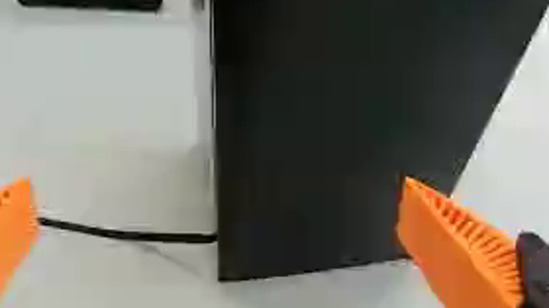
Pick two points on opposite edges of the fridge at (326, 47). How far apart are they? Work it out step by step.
Actual size ≈ 46.7 cm
Edge pixels: (207, 56), (535, 33)
Size in pixels = sqrt((535 - 207)^2 + (56 - 33)^2) = 329 px
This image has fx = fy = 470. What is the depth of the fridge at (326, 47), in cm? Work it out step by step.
Depth = focal length * actual size / size in pixels = 470 * 46.7 / 329 = 66.7 cm
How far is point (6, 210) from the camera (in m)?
0.160
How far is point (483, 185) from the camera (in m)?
1.136
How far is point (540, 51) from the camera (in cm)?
155.8
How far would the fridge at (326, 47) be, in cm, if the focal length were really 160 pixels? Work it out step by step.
Depth = focal length * actual size / size in pixels = 160 * 46.7 / 329 = 22.7 cm
